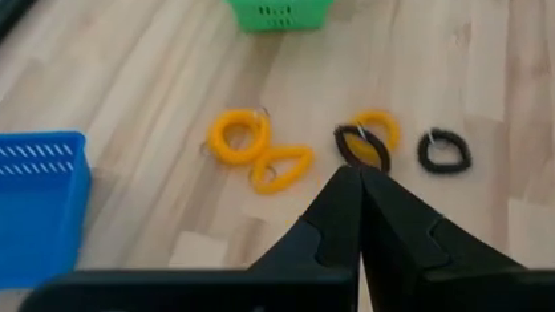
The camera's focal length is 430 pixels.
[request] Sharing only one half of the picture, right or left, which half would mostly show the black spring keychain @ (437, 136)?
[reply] right
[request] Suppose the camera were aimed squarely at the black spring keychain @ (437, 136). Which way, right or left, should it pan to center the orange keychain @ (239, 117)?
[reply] left
